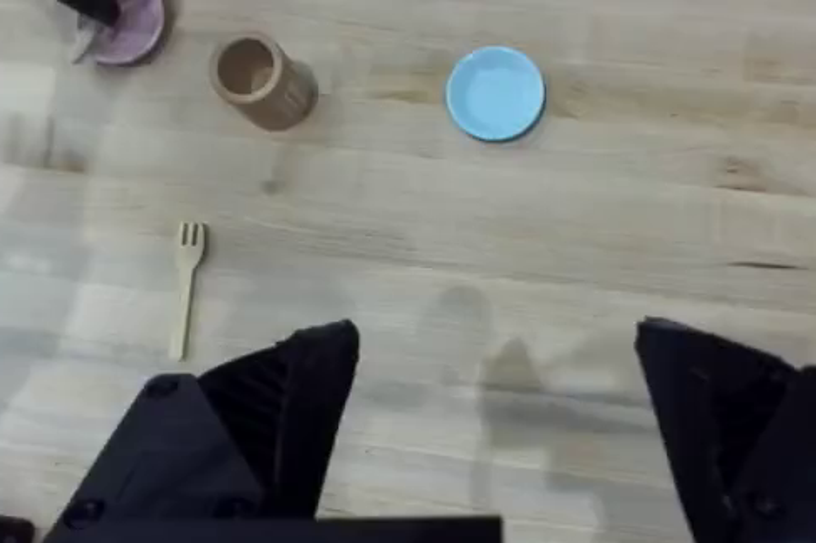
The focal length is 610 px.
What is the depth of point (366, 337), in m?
0.49
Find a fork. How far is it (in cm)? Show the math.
Position in the image: (190, 245)
Opposite edges: (185, 351), (191, 224)
Apparent size = √((191 - 185)² + (351 - 224)²) = 127 px
Real size ≈ 10.6 cm
Distance from the camera = focal length × real size / apparent size = 610 × 10.6 / 127 = 50.9 cm
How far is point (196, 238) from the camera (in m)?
0.51
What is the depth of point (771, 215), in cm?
48.3
